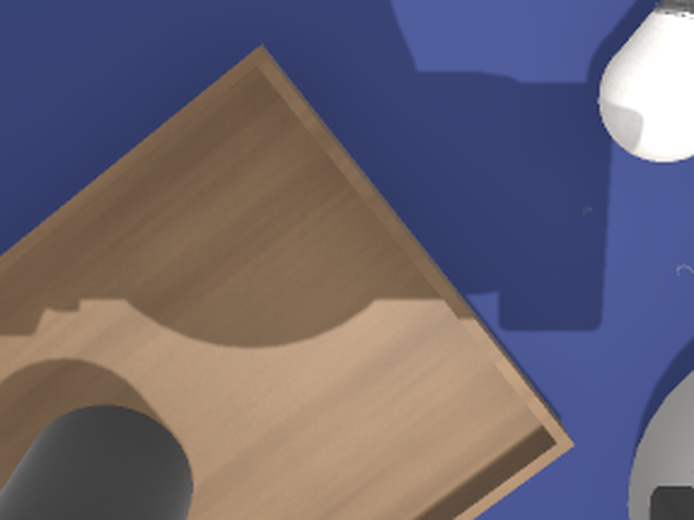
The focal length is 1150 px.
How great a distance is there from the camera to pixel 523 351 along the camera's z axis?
0.243m

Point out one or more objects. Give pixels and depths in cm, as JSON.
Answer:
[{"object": "tray", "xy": [216, 344], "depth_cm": 23.8}, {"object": "bulb", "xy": [673, 68], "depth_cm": 20.8}]

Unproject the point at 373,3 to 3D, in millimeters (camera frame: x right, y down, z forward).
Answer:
(5, -50, 227)

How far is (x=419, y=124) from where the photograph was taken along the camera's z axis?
0.232 metres

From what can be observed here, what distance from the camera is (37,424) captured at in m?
0.240

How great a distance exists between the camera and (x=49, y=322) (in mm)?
236

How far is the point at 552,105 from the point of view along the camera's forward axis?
232 mm

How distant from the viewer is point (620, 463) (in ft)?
0.816

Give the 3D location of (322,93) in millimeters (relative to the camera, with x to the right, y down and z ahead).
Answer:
(-5, -33, 230)

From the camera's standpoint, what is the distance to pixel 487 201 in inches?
9.28

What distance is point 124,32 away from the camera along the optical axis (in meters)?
0.227
